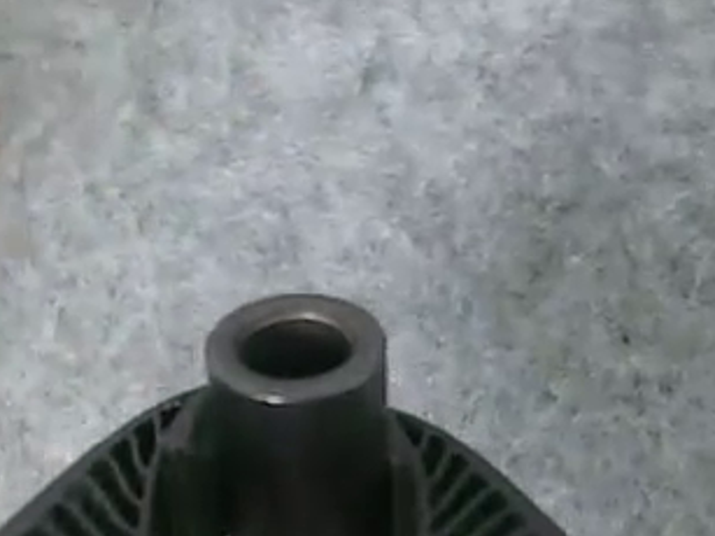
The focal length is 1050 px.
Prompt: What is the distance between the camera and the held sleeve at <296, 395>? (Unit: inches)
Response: Approx. 4.3 in

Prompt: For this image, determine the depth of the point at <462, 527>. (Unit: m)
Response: Approx. 0.108 m

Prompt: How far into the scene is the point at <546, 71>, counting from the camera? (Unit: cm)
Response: Approx. 24.0 cm

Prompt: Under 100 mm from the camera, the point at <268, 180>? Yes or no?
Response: No

